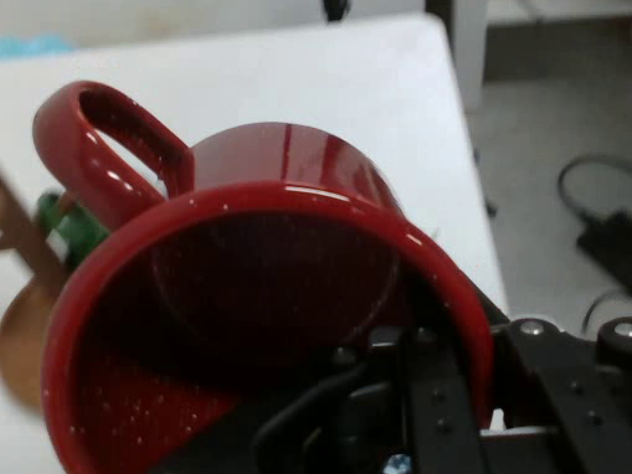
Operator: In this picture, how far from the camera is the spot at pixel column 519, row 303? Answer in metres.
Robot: It's 1.17 m away.
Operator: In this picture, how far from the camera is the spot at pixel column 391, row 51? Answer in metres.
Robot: It's 0.73 m away.
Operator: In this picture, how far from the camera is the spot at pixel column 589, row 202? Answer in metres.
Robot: It's 1.26 m away.
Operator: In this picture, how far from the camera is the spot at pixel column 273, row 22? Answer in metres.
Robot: It's 1.25 m away.
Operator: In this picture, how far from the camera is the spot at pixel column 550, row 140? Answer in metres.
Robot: It's 1.35 m away.
